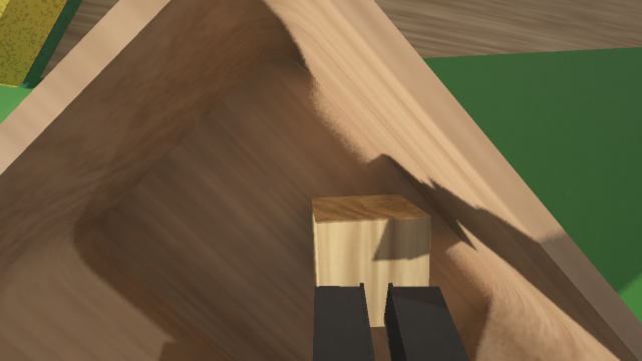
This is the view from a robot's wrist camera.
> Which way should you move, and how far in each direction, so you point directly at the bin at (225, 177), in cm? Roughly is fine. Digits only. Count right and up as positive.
-6, 1
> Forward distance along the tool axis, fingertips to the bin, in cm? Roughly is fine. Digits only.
6
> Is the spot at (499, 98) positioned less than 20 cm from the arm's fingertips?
yes
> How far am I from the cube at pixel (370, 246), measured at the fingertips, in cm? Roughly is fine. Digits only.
2
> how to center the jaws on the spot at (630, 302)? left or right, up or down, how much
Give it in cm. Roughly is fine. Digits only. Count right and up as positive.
15, -6
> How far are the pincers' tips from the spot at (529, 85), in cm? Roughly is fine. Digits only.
13
